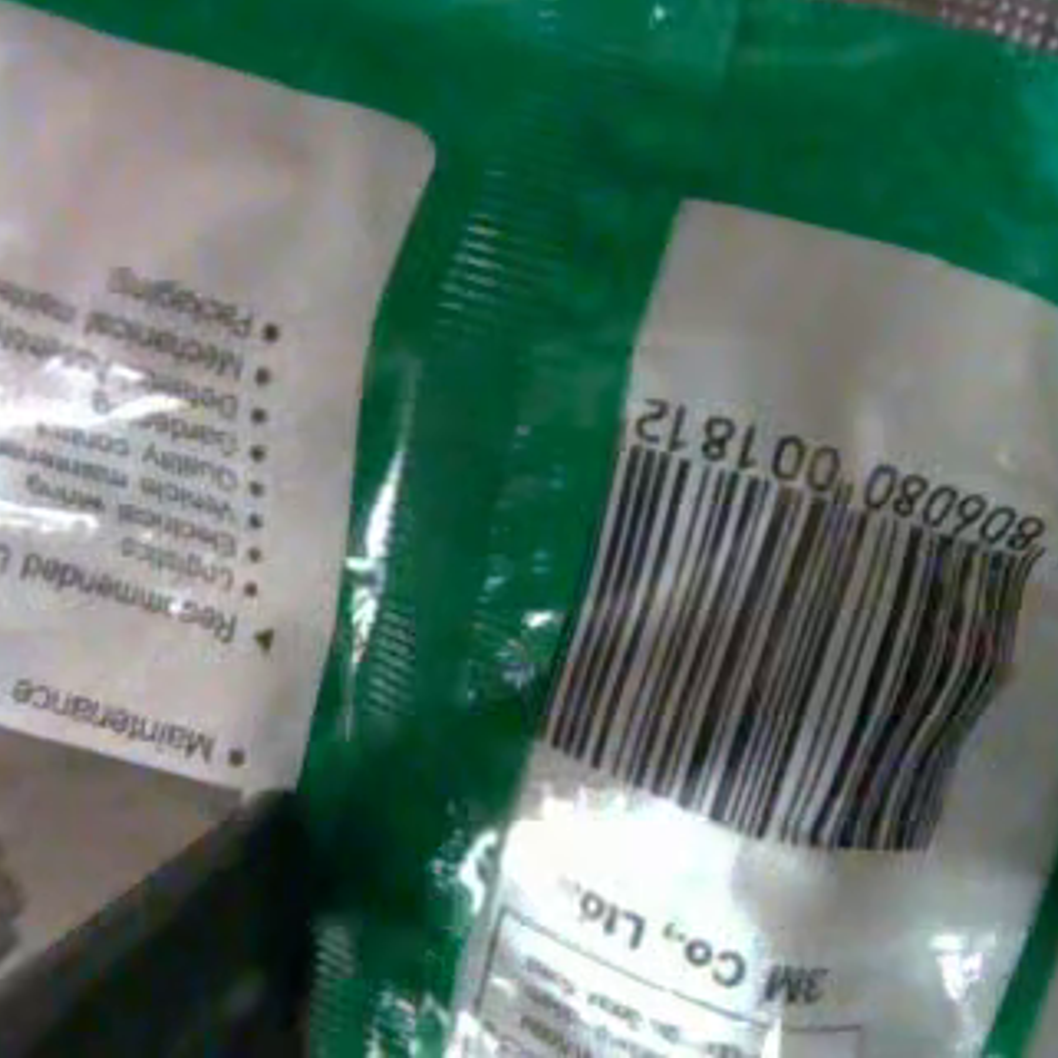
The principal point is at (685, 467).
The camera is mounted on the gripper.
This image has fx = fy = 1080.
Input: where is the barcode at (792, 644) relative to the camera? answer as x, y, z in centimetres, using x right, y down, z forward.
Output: (0.8, 1.3, 8.3)
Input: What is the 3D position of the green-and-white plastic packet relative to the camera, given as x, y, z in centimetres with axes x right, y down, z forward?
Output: (-1.0, -1.2, 8.2)
